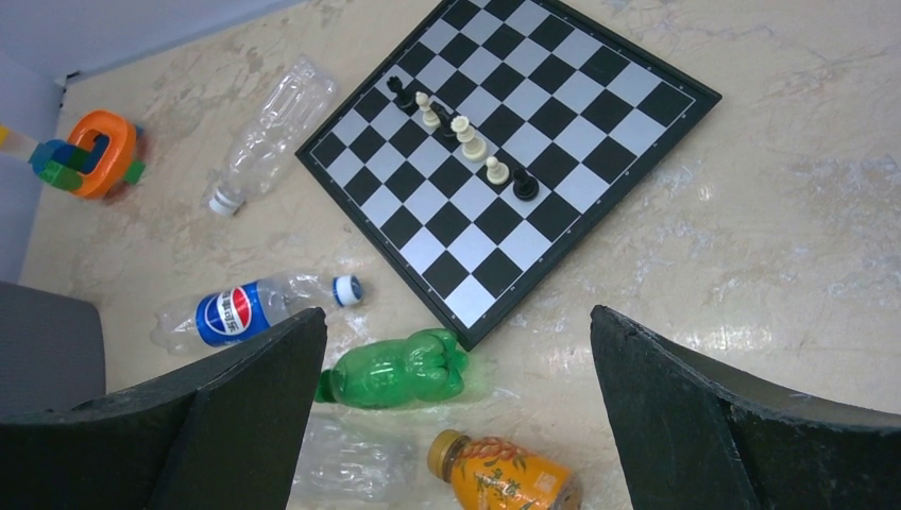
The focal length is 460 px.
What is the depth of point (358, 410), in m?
0.449
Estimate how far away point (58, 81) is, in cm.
80.9
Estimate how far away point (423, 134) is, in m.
0.485
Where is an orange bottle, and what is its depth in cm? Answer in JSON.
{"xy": [505, 478], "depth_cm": 33.0}
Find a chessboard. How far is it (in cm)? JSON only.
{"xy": [580, 106], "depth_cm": 43.6}
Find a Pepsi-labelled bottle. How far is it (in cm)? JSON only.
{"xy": [217, 319], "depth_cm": 46.6}
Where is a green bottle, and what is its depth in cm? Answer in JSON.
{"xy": [392, 372], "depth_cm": 38.4}
